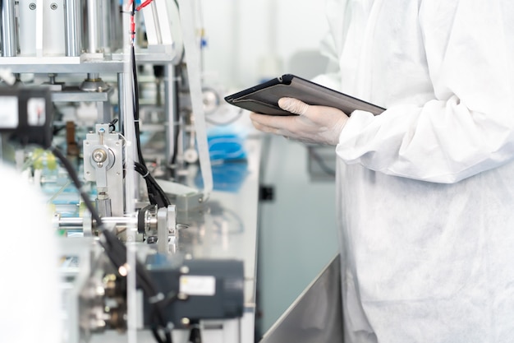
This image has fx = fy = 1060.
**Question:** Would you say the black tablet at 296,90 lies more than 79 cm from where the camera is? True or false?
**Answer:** true

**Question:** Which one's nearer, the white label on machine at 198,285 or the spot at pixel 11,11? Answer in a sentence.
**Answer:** Of the white label on machine at 198,285 and the spot at pixel 11,11, the shallower in depth is the white label on machine at 198,285.

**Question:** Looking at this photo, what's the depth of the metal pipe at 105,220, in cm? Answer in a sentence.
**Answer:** The camera is separated from the metal pipe at 105,220 by 161.2 cm.

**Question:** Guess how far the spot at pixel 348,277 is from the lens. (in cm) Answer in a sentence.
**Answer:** In this image, the depth of the spot at pixel 348,277 is roughly 187.7 cm.

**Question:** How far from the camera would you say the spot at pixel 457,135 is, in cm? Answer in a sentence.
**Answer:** Seen from the camera, the spot at pixel 457,135 lies at a depth of 162.3 cm.

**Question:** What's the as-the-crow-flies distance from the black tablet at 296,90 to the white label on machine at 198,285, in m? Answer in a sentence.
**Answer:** The distance from the black tablet at 296,90 to the white label on machine at 198,285 is 0.414 m.

